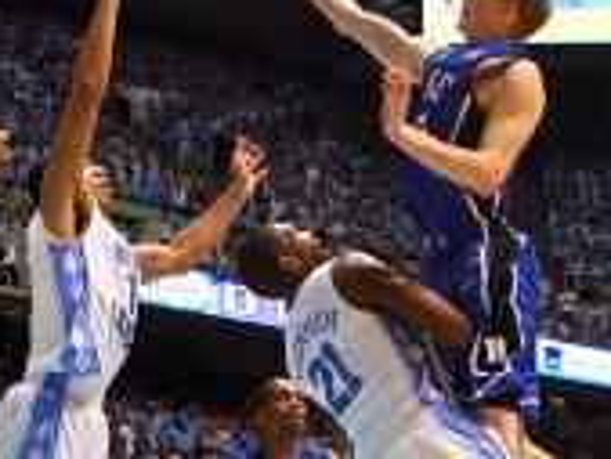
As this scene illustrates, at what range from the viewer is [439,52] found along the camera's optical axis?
6.43m

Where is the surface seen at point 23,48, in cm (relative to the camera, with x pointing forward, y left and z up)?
(3060, 423, 272)

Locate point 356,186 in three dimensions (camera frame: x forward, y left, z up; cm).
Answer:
(3223, -81, 69)

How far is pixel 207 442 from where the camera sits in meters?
23.2

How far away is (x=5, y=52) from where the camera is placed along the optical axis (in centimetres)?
3003

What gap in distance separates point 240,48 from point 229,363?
7.64 meters

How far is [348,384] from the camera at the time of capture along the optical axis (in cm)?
610

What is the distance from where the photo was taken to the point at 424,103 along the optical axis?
6.32 m

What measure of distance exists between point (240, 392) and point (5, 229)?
15.9ft

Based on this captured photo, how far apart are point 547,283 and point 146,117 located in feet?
22.3

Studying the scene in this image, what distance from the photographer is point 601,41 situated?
29.1m

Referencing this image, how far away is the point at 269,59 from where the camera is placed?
35.1 metres

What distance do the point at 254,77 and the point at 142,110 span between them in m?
4.01

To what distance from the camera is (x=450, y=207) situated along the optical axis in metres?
6.16

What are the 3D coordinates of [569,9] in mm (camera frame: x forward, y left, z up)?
(29134, -3845, 3215)

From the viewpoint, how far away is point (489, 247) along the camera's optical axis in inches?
243

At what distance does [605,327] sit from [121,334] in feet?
79.7
